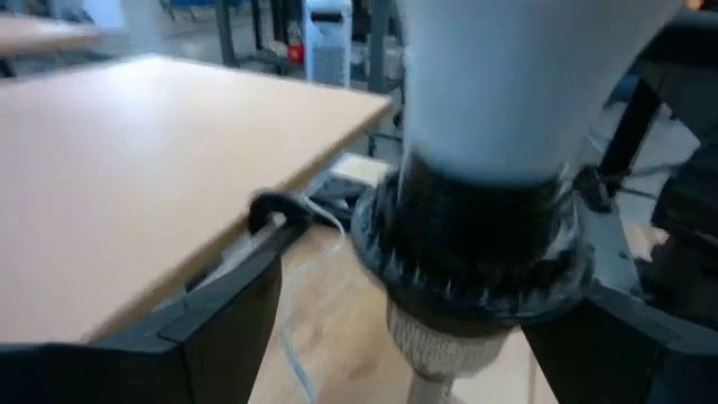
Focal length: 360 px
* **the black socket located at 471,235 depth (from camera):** 2.8 in
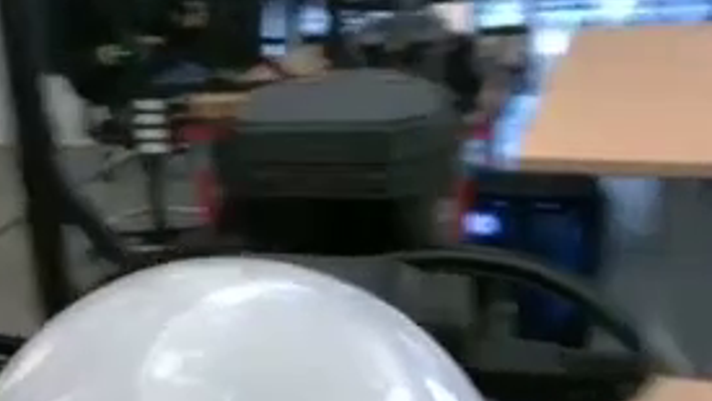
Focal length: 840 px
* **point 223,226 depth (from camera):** 8.7 in
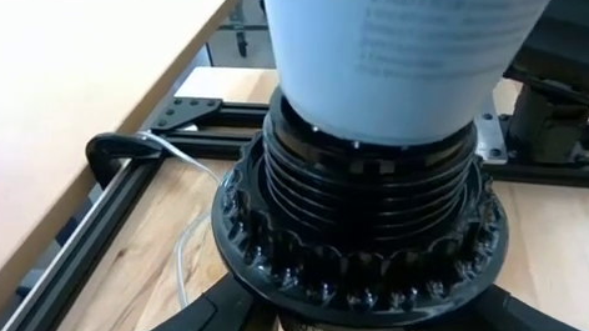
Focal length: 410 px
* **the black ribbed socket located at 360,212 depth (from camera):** 2.5 in
